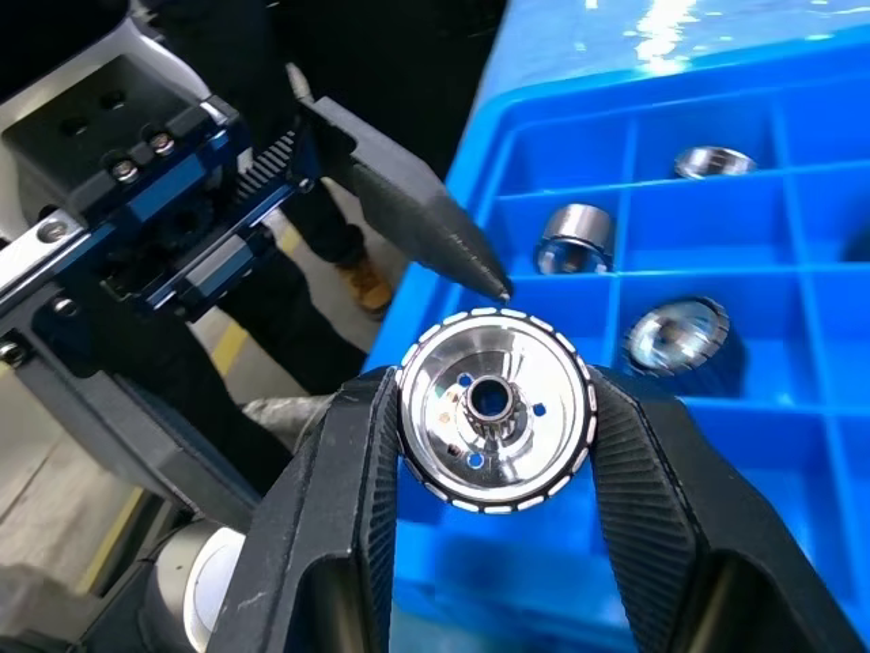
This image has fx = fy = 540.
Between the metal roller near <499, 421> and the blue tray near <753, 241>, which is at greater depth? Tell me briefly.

I think the blue tray.

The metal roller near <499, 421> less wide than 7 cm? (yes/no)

Yes

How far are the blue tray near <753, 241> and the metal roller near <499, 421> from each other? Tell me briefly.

Straight line: 16.4 cm.

